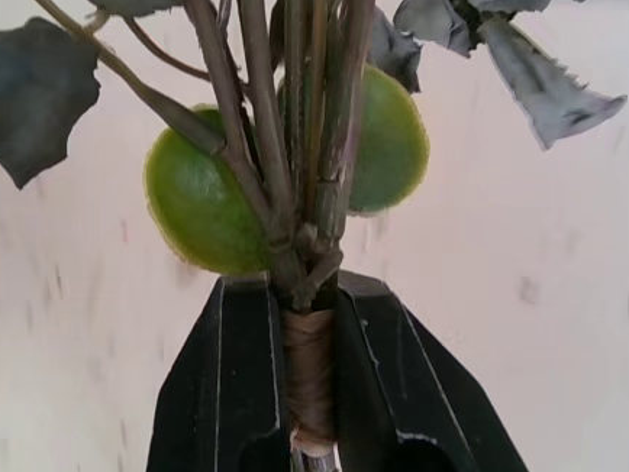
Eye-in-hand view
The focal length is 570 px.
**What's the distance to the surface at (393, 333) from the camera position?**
Approximately 7.6 centimeters.

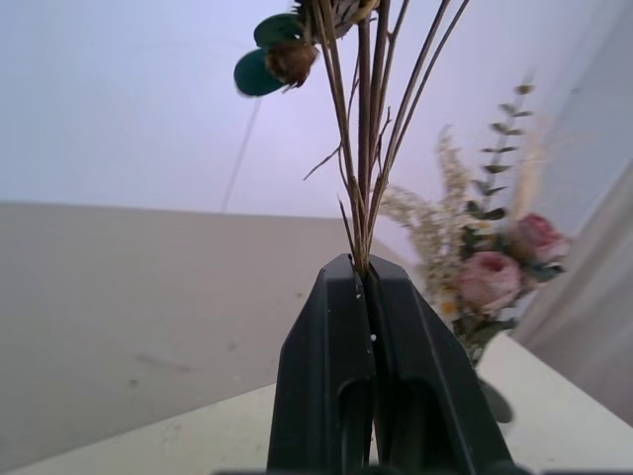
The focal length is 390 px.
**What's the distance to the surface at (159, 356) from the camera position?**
Approximately 38.1 centimeters.

